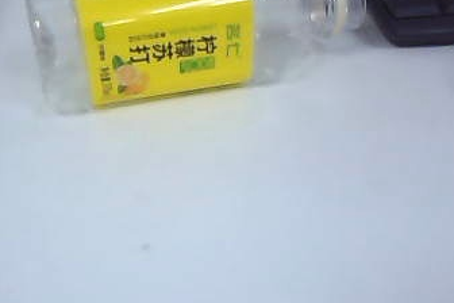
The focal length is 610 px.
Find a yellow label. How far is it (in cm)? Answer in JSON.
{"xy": [166, 29], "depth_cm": 29.2}
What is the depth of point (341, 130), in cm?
29.4
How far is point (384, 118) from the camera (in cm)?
30.0
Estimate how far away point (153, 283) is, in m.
0.225
